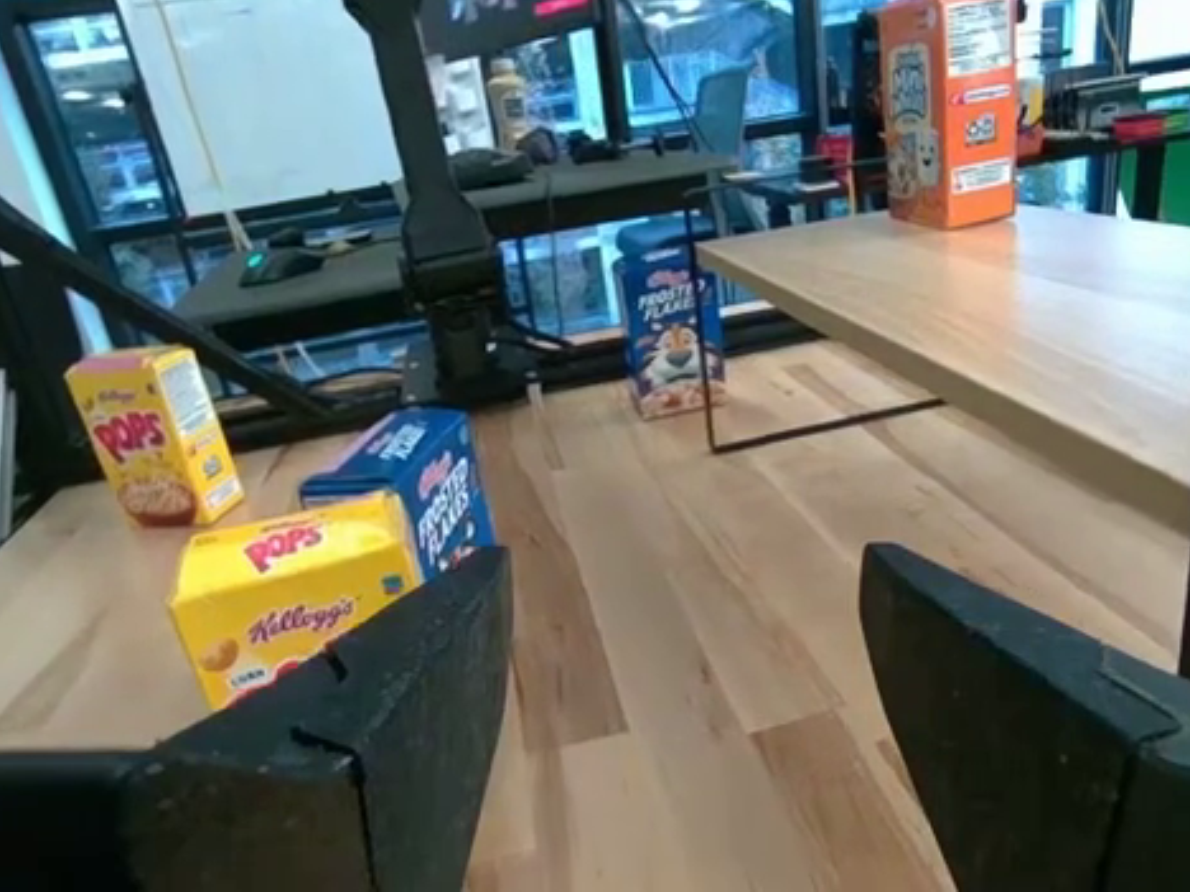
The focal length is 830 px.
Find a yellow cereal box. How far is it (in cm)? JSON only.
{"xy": [141, 397], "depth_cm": 55.0}
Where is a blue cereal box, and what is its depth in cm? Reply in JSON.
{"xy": [662, 303], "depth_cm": 64.1}
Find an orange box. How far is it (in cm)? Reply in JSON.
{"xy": [944, 29], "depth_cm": 42.1}
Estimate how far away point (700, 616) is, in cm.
41.0
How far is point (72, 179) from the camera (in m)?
3.34
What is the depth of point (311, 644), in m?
0.26
